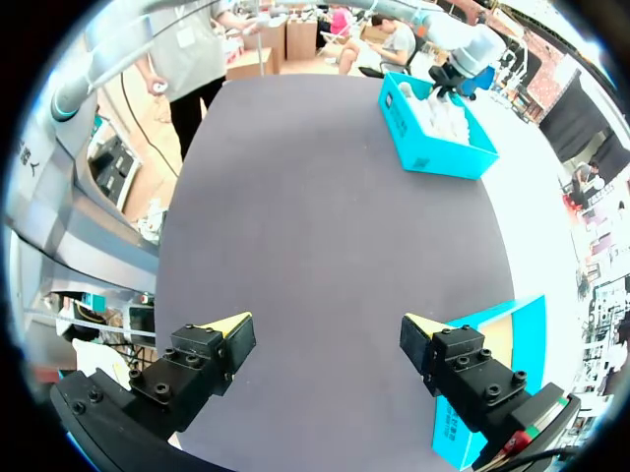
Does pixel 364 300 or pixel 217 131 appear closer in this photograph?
pixel 364 300

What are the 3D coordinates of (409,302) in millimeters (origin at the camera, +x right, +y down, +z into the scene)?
(174, 129, 407)

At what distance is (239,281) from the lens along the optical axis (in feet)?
1.290

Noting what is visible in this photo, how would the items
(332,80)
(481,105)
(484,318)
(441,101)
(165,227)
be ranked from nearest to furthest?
1. (484,318)
2. (165,227)
3. (441,101)
4. (332,80)
5. (481,105)

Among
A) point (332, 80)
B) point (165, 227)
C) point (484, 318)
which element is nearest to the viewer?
point (484, 318)

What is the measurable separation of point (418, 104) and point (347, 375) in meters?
0.758

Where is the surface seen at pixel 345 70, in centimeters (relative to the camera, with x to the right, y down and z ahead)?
(16.8, -175.6, 157.8)

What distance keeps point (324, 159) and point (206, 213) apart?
329 millimetres

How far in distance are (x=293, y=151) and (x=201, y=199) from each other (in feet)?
0.899

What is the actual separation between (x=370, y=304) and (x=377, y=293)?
0.088 feet

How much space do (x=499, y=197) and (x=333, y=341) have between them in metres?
0.730

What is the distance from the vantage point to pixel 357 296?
1.326 feet

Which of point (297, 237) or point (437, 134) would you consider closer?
point (297, 237)

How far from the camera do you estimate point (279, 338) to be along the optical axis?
1.190 ft

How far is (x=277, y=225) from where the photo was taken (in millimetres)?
440

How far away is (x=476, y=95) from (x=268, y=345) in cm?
357.7

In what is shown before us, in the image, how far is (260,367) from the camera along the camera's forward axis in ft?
1.110

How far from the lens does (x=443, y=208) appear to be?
0.496 meters

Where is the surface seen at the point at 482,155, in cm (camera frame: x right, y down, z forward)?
(43.9, -24.5, 43.2)

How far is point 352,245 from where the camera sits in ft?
1.443

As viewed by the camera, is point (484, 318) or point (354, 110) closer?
point (484, 318)

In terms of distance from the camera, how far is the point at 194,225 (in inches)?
16.67

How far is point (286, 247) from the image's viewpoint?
0.426 metres
